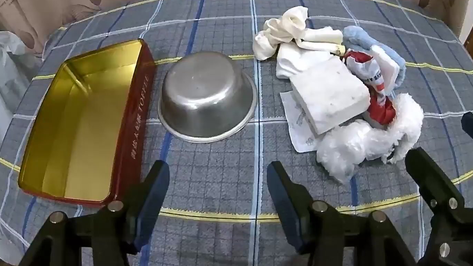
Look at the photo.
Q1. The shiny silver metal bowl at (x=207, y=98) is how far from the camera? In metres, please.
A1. 0.219m

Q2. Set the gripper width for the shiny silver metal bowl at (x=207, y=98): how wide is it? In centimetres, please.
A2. 11.3cm

